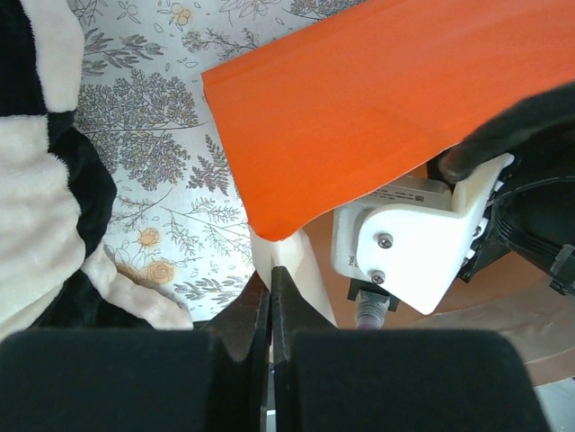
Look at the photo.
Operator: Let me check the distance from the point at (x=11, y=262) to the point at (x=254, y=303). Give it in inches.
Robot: 8.2 inches.
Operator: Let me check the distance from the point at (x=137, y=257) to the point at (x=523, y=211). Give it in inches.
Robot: 13.3 inches.
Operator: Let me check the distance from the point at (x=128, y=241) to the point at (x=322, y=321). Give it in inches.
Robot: 13.1 inches.
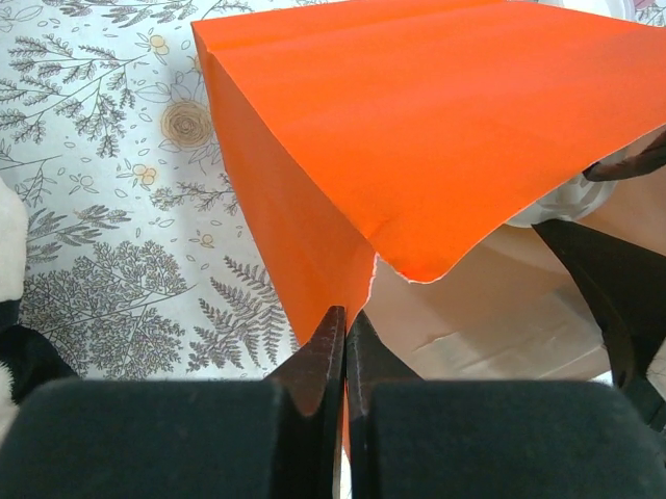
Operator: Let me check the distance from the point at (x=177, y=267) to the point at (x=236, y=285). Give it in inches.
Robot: 1.8 inches.
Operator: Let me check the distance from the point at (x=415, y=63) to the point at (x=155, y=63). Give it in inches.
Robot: 9.3 inches.
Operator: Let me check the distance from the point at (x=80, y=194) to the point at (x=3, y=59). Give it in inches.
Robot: 4.4 inches.
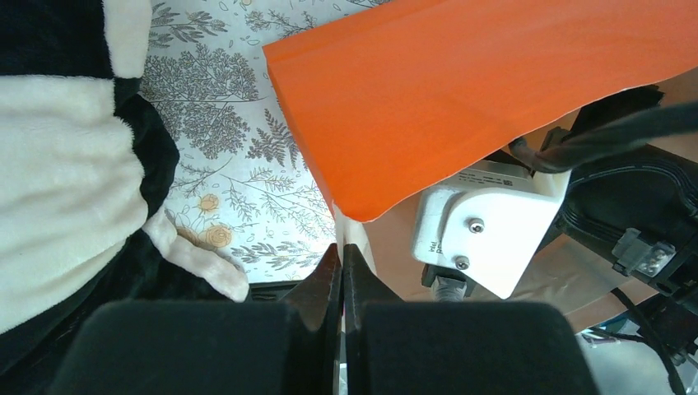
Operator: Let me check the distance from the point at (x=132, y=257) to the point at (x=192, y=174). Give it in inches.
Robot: 4.3 inches.
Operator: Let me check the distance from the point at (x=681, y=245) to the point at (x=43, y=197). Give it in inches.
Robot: 12.8 inches.
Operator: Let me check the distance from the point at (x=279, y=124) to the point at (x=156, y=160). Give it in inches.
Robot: 4.8 inches.
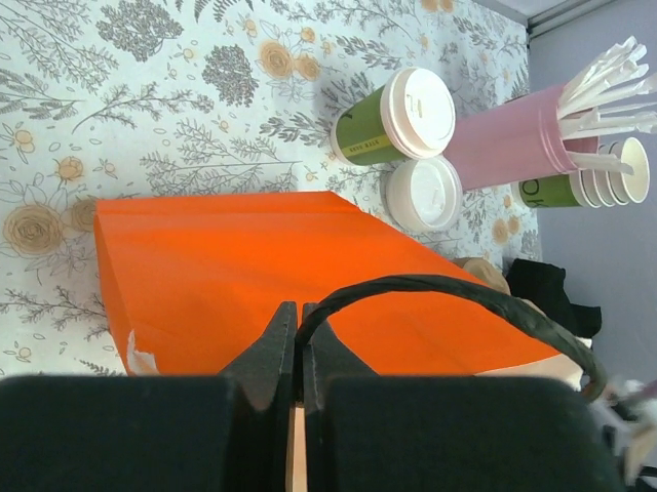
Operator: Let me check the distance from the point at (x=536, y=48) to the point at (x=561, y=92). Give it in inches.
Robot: 16.0 inches.
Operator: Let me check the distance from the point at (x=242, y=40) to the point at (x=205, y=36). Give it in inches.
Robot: 1.6 inches.
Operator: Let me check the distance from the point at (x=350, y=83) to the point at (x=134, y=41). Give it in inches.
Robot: 9.7 inches.
